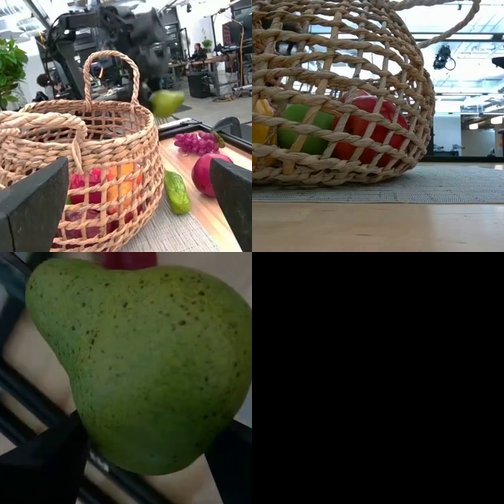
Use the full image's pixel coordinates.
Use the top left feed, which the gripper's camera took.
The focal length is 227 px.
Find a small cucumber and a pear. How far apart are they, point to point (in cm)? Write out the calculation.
Small cucumber: at (176, 190), depth ≈ 40.6 cm
Pear: at (166, 103), depth ≈ 55.4 cm
Gap across the image ≈ 17.3 cm
Depth gap = 55.4 - 40.6 = 14.8 cm
Straight-line distance = √(gap across the image² + depth gap²) = √(17.3² + 14.8²) = 22.8 cm
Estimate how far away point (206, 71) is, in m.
5.014
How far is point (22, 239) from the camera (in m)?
0.066
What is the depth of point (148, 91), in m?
0.566
